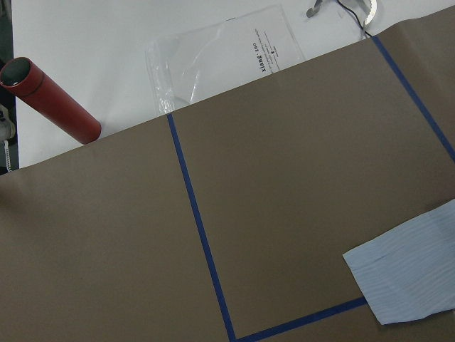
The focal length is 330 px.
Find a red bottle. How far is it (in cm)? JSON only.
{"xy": [50, 100], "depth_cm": 59.0}
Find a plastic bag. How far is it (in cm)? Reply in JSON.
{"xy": [221, 58], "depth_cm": 74.6}
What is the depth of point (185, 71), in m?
0.750
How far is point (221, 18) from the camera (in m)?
0.787
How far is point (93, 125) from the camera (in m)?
0.708
